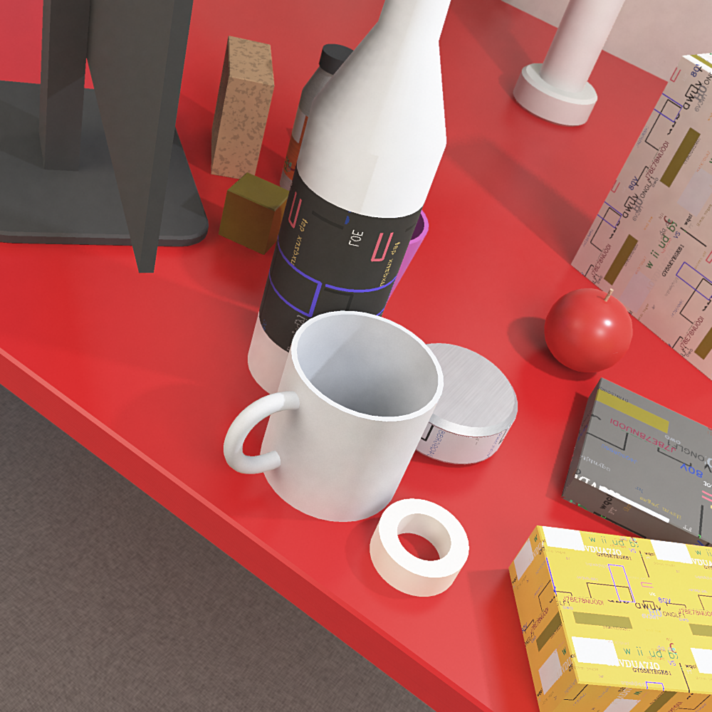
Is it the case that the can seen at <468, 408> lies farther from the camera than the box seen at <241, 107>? Nope.
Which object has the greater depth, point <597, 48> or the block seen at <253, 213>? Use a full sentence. For point <597, 48> versus the block seen at <253, 213>, the deeper object is point <597, 48>.
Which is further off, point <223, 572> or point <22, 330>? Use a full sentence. Of point <223, 572> and point <22, 330>, the more distant from the viewpoint is point <223, 572>.
